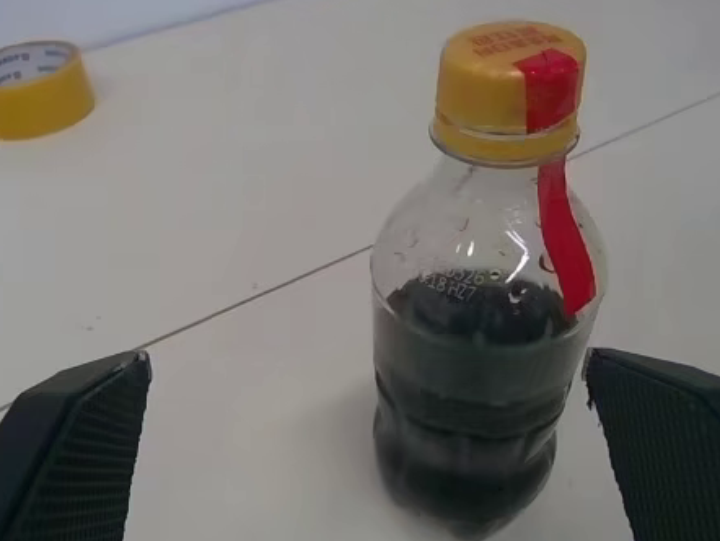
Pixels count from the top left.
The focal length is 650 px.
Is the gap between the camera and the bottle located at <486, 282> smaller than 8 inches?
Yep
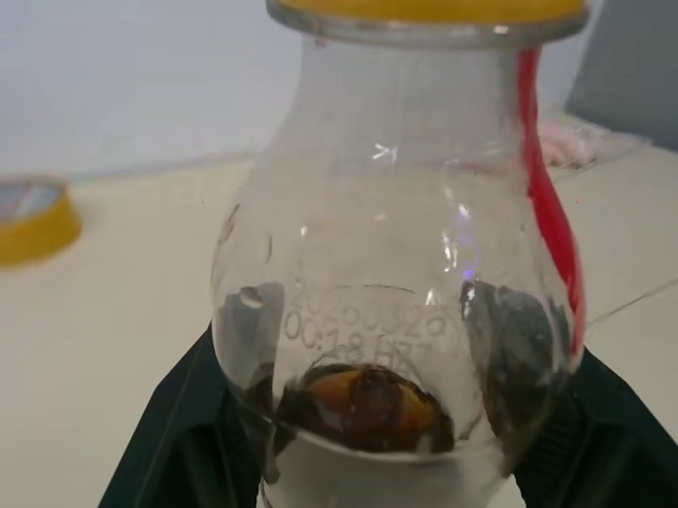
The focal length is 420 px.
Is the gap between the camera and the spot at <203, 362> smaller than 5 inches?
Yep
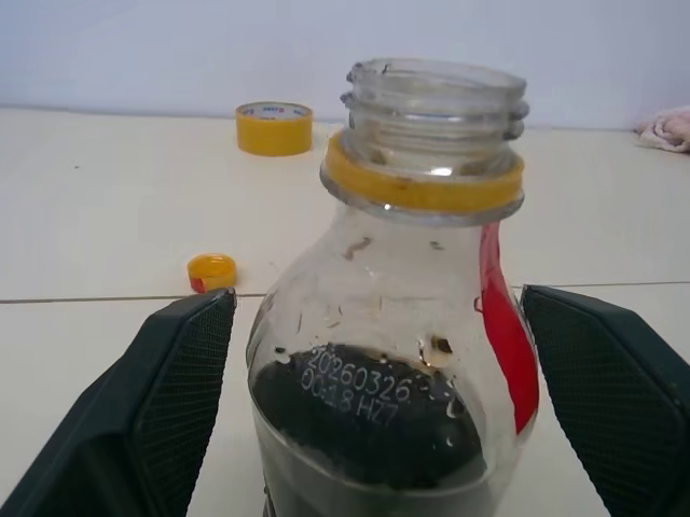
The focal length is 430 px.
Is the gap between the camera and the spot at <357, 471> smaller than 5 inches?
Yep
